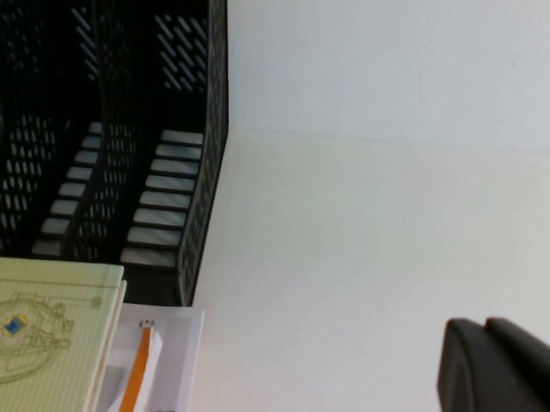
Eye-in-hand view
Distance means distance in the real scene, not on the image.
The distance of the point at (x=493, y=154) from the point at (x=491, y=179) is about 4.0 cm.
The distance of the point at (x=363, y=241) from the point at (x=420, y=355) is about 12.0 cm.
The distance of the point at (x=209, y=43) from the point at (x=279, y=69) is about 16.6 cm.
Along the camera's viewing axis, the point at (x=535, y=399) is 8.3 cm out.
